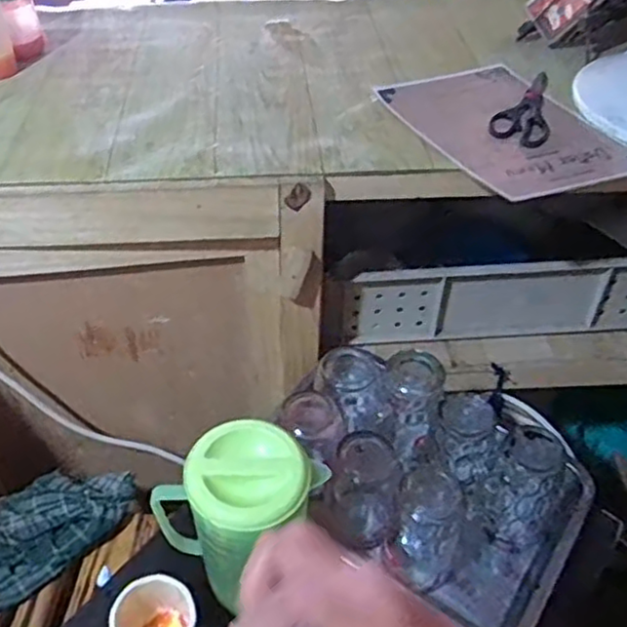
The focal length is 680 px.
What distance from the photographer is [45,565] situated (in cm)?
84.3

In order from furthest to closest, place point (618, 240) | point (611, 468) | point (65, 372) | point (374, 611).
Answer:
point (611, 468) > point (618, 240) > point (65, 372) > point (374, 611)

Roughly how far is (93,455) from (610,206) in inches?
35.28

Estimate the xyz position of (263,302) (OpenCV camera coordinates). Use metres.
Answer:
(-0.071, -0.016, 0.927)

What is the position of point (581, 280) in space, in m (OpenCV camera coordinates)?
(0.382, -0.051, 1.024)

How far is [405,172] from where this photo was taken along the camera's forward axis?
779 millimetres

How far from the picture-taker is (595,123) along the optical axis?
2.836 ft

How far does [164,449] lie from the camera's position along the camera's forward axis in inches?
42.89

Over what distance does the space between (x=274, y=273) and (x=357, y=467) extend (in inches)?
10.95

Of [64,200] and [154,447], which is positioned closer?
[64,200]

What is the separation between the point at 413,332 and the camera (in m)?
1.040

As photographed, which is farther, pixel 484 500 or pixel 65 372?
pixel 65 372

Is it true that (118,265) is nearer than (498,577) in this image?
No

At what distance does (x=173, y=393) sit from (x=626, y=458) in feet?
3.349

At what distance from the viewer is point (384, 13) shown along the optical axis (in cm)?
111.5

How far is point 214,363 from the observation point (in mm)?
1006

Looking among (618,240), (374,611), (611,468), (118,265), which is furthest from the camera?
(611,468)

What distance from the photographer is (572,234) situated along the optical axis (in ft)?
3.620

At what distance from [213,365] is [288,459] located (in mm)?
416

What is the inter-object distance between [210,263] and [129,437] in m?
0.356

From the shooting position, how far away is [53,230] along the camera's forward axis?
30.83 inches

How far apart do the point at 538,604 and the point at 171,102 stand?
72.0 cm

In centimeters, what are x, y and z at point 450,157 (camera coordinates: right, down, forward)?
(15.7, -18.4, 80.6)
